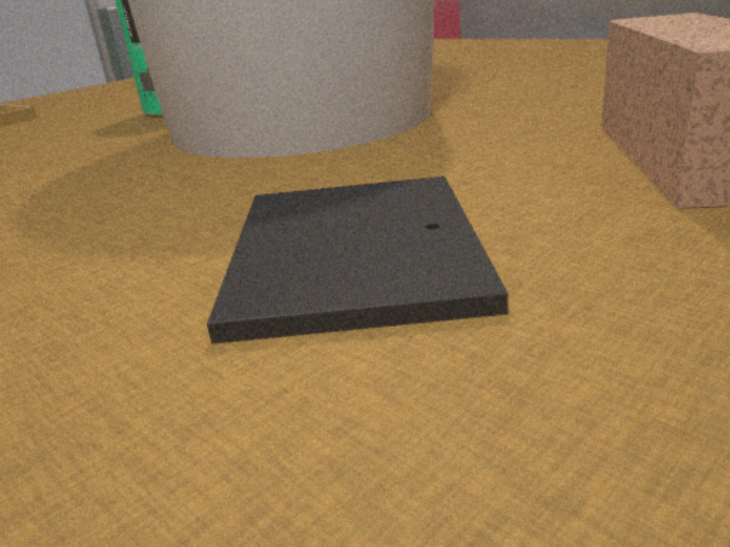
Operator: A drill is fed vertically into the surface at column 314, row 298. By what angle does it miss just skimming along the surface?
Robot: about 90°
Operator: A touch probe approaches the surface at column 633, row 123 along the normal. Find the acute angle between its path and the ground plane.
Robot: about 0°
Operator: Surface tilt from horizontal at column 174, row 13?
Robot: about 88°
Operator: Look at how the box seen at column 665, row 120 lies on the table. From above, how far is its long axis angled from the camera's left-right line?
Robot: about 83°
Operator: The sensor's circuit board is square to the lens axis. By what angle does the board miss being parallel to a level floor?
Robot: about 64°
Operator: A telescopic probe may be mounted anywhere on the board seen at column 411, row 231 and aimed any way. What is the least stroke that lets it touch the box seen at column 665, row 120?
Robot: about 9.3 centimetres
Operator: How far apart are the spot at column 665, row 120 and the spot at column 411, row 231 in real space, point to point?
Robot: about 13.3 centimetres
